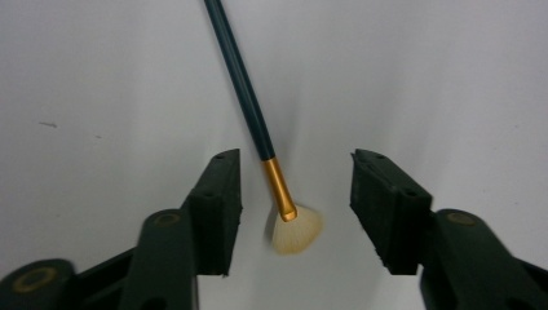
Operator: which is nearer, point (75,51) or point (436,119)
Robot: Point (75,51)
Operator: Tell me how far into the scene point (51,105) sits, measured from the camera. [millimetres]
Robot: 113 millimeters
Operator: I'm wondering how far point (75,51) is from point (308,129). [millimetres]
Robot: 102 millimeters
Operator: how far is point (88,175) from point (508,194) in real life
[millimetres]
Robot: 229 millimeters
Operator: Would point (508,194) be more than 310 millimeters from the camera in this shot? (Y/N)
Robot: N
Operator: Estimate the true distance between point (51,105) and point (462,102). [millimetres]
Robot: 193 millimeters
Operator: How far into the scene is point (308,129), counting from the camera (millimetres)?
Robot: 136 millimeters
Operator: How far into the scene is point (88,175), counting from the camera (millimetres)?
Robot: 123 millimeters
